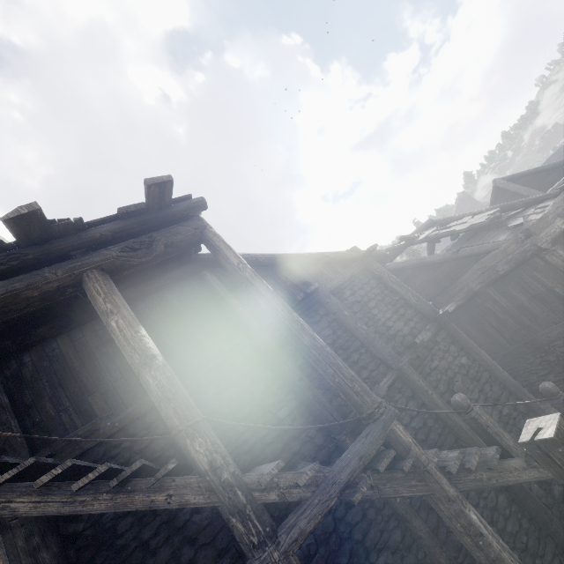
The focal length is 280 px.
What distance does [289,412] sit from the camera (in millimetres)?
6227

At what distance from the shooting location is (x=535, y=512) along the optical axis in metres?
6.07

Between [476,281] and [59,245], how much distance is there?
1220 cm

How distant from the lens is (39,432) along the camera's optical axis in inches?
202

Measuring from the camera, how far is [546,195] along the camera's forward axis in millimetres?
11422

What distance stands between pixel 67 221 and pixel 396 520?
8.08 m

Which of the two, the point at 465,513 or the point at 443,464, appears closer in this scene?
the point at 465,513

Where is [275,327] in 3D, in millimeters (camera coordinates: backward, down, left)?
(-7305, 1176, 171)

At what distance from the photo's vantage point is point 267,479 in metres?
3.53

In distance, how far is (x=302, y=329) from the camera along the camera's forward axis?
4984mm

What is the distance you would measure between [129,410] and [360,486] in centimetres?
447

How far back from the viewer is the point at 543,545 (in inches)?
230

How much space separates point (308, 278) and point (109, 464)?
6.29 m

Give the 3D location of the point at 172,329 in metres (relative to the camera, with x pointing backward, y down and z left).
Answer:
(-6.75, 1.13, 2.63)

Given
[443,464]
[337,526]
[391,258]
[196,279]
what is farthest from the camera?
[391,258]

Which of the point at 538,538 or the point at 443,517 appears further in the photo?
the point at 538,538

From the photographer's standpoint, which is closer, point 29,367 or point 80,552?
point 80,552

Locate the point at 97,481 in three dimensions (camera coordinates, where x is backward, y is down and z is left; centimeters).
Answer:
(-328, 232, 215)

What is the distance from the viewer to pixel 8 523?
3420mm

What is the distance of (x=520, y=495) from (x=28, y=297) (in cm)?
1031

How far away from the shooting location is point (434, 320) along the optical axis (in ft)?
28.2

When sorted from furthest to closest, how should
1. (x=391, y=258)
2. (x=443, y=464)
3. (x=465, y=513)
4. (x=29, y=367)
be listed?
1. (x=391, y=258)
2. (x=29, y=367)
3. (x=443, y=464)
4. (x=465, y=513)

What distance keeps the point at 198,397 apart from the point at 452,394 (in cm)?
637
